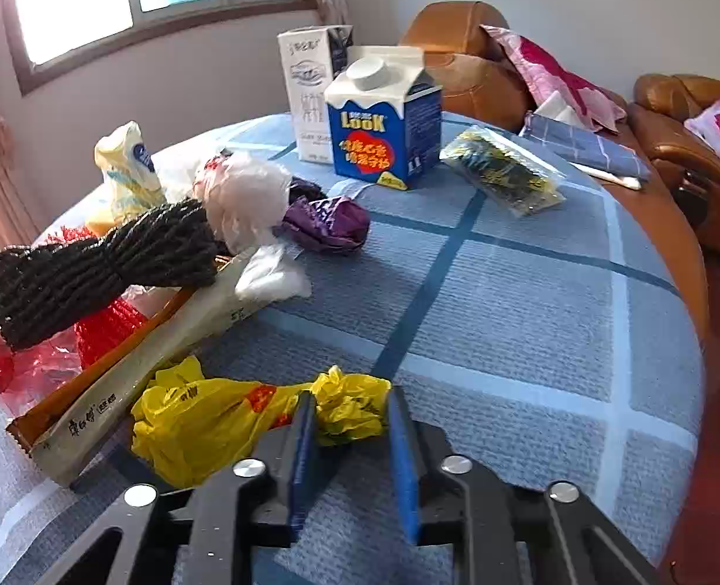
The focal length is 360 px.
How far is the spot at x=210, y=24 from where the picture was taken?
50.7 inches
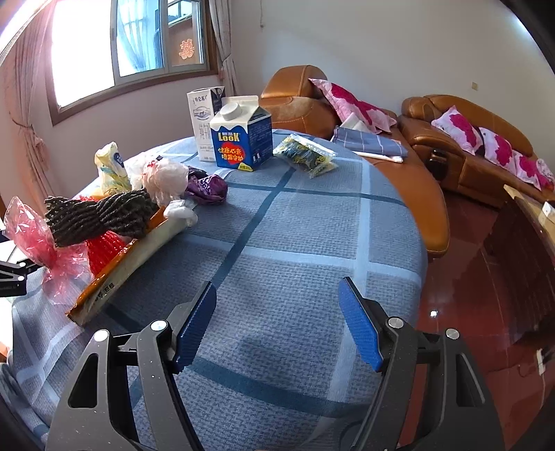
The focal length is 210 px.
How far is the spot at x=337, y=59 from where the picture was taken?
68.7 inches
